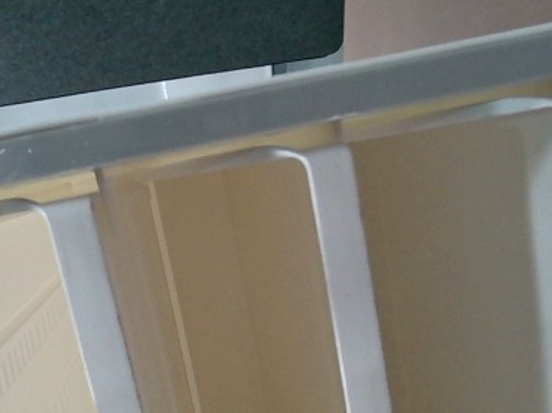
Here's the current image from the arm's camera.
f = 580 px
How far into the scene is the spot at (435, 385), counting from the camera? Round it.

About 23 cm.

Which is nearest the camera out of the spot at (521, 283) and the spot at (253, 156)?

The spot at (253, 156).

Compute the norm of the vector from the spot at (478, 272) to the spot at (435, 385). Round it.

About 5 cm.

